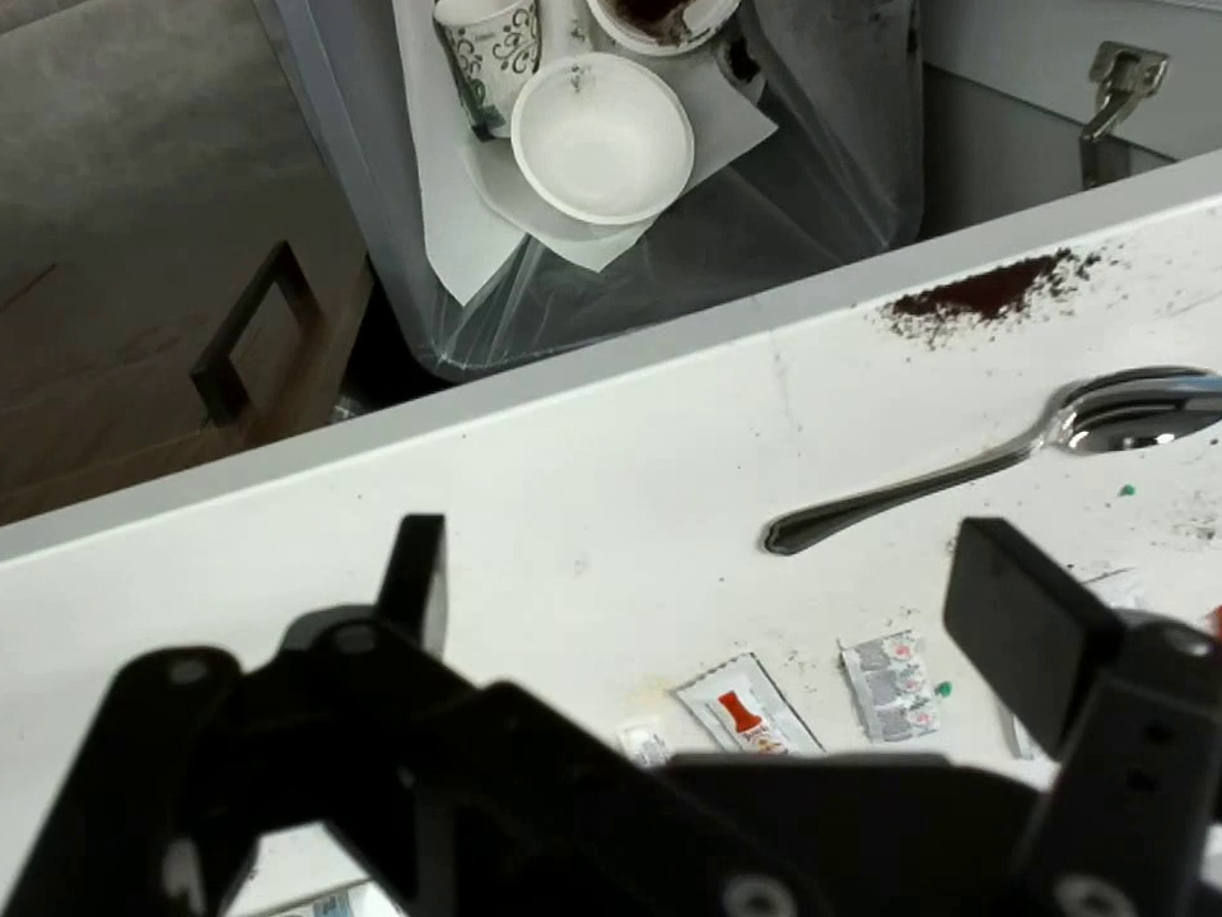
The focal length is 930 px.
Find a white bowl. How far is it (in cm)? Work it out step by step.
Position in the image: (602, 140)
Edges: (536, 73), (668, 205)
Apparent span = √((668 − 536)² + (205 − 73)²) = 187 px
Real span ≈ 15.4 cm
Distance = focal length × real span ÷ apparent span = 930 × 15.4 ÷ 187 = 76.6 cm
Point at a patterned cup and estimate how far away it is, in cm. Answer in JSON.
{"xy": [497, 61], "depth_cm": 78.2}
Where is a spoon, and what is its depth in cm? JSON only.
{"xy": [1021, 448], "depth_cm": 39.3}
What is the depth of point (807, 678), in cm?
46.9
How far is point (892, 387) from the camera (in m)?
0.39
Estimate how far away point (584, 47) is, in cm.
78.1
